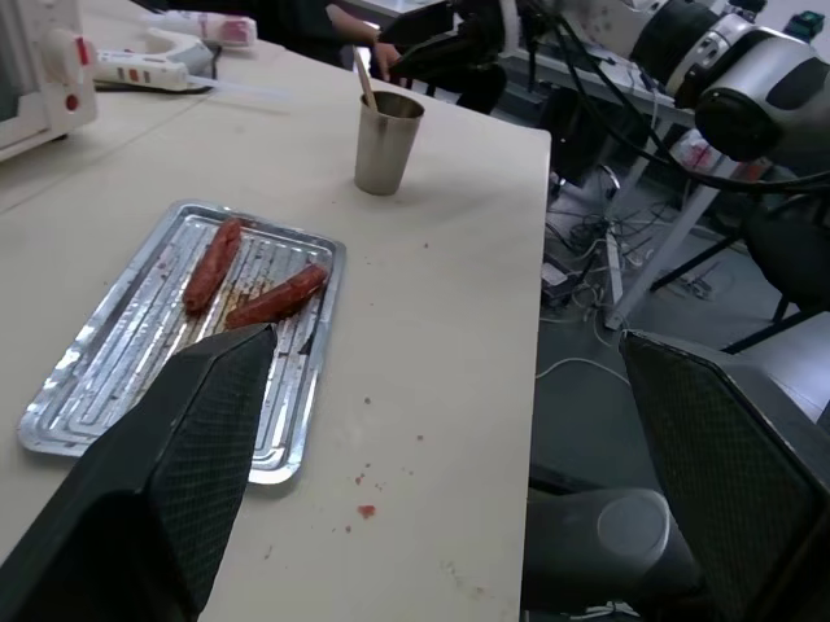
**Question:** If this photo were rotated 90 degrees counterclockwise, would the sausage seen at 214,264 end up nearer the bottom or top?
**Answer:** Bottom.

**Question:** Suppose someone rolled the small grey metal cup seen at 387,132 directly at the sausage seen at 214,264. Would it head toward the left or right of the photo?
**Answer:** Left.

**Question:** If pixel rows were numbered from the bottom of the photo upward, which of the small grey metal cup seen at 387,132 or the sausage seen at 214,264 would sit on a lower-numbered row?
**Answer:** The sausage.

